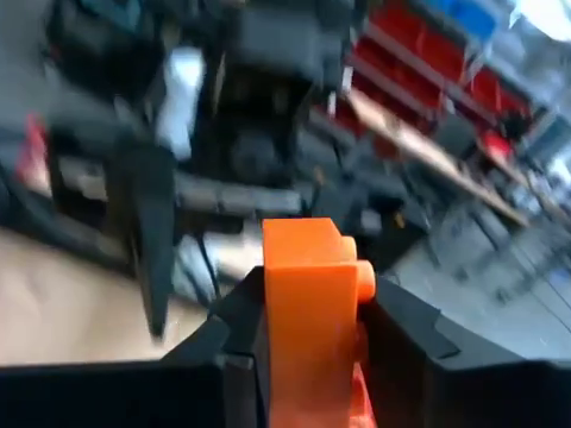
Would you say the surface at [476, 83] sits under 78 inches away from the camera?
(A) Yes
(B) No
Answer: B
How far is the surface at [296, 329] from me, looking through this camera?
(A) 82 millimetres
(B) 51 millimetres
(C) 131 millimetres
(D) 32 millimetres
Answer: A
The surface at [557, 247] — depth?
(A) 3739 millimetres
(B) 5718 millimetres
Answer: A
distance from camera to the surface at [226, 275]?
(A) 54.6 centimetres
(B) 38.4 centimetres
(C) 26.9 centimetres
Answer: A
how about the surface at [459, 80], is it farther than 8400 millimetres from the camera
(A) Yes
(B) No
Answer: B
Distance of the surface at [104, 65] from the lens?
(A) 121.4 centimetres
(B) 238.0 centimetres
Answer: B
